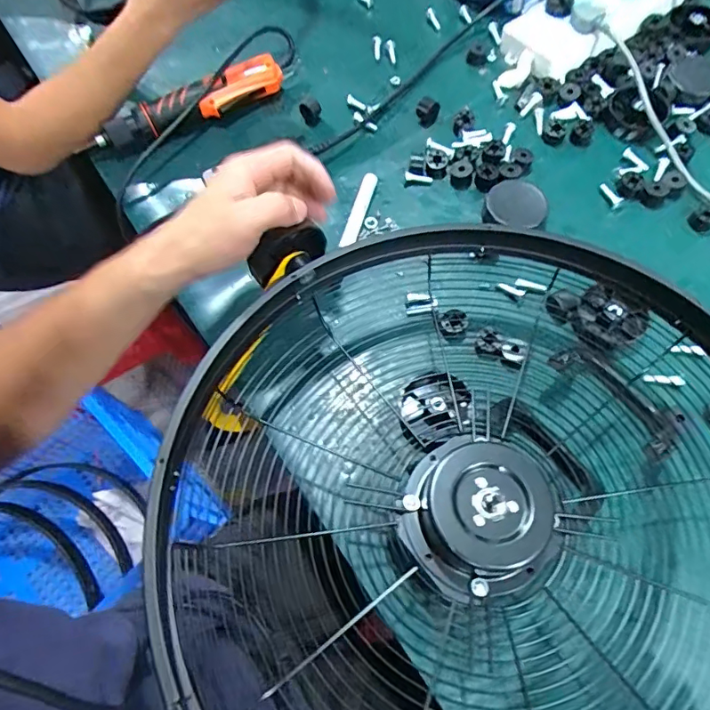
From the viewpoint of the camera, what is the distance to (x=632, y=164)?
566 millimetres

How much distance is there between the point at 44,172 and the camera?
2.038 feet

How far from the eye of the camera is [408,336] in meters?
0.492

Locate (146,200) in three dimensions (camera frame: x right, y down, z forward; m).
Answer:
(-0.246, -0.182, 0.587)

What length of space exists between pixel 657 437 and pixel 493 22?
1.852 ft

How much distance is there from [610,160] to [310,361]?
1.366 ft

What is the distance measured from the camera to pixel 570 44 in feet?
1.985

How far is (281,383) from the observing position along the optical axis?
1.512 ft

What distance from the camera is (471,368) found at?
48.6 centimetres

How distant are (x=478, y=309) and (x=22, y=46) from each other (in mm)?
734

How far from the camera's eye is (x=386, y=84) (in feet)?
2.109

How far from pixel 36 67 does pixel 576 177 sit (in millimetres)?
768

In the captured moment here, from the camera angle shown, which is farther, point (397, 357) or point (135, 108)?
point (135, 108)

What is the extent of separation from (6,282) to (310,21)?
1.928ft

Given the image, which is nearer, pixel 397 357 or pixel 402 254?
pixel 402 254

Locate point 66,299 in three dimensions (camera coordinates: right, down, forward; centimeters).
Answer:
(-21.4, -4.1, 37.0)

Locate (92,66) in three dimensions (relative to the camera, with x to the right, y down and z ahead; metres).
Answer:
(-0.358, -0.395, 0.682)

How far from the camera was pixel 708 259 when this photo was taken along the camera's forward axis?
52.1cm

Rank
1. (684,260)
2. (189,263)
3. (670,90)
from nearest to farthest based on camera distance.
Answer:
(189,263) → (684,260) → (670,90)

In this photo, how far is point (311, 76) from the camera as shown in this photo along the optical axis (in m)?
0.650

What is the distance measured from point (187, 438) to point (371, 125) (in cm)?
44.0

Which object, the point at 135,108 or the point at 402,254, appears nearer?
the point at 402,254

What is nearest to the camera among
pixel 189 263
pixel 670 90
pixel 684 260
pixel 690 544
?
pixel 189 263
